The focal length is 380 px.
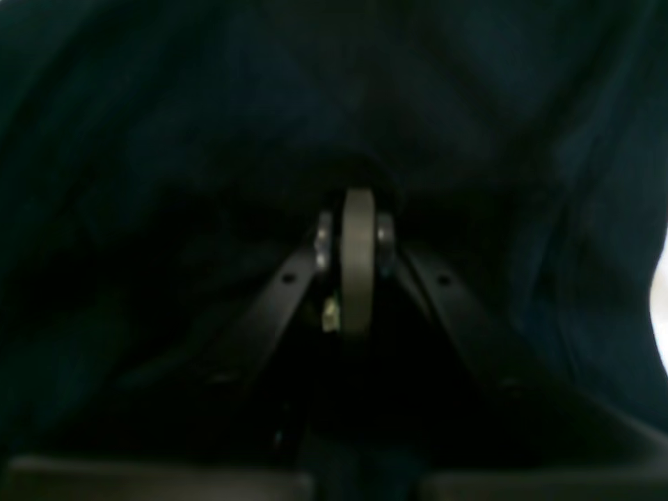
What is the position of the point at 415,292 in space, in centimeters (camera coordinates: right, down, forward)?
(1.8, 0.9, 8.4)

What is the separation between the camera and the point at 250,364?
0.204 feet

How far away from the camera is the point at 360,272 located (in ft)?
0.300

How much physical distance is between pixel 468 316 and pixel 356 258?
3.1cm

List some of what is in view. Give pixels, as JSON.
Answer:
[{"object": "t-shirt", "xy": [127, 173]}]

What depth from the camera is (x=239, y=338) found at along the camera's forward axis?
69 millimetres

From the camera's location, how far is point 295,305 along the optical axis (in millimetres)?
77

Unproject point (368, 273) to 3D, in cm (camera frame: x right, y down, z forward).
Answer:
(0.8, 0.6, 9.2)

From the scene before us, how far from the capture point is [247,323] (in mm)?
72

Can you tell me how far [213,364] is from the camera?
0.206 feet

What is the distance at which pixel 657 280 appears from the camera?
0.098 m

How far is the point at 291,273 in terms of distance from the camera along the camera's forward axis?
0.088 meters

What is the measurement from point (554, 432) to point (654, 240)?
0.257ft
